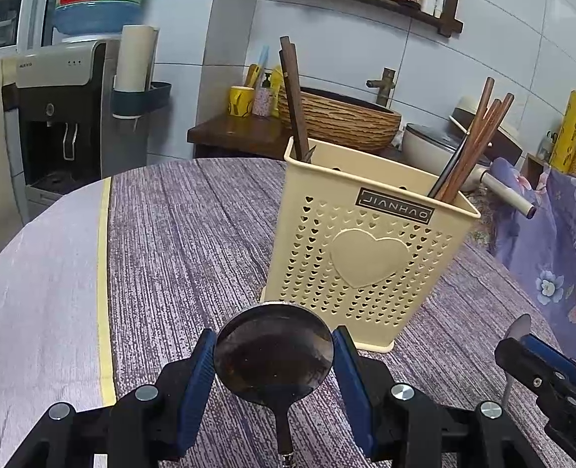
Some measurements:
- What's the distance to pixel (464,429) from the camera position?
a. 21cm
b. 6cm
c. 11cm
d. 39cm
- b.
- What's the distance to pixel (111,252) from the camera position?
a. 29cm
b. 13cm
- a.
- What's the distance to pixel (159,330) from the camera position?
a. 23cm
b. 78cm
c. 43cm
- a.
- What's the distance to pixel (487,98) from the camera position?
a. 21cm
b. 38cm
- a.
